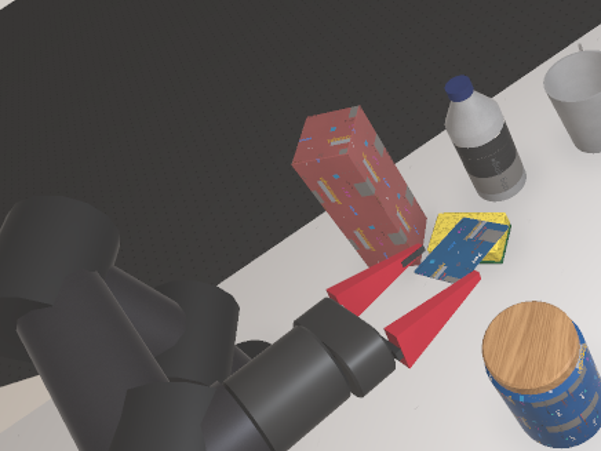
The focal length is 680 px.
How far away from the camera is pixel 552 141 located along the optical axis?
0.850m

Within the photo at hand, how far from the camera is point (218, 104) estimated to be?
2.552m

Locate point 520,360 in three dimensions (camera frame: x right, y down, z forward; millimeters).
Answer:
(183, 113, 558)

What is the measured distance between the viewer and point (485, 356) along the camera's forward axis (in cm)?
57.7

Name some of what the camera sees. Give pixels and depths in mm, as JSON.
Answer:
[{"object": "bottle", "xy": [483, 141], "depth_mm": 761}, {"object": "cup", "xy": [594, 113], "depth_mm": 744}]

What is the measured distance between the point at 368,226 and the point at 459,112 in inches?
6.65

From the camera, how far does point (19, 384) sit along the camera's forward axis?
1.324m

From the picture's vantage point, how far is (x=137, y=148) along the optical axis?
263.3 centimetres

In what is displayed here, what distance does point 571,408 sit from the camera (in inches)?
22.23

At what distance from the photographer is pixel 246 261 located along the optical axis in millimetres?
1942

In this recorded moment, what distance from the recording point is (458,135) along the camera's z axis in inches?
30.15

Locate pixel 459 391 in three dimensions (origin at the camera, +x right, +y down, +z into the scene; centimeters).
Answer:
(16.7, 17.3, 71.1)
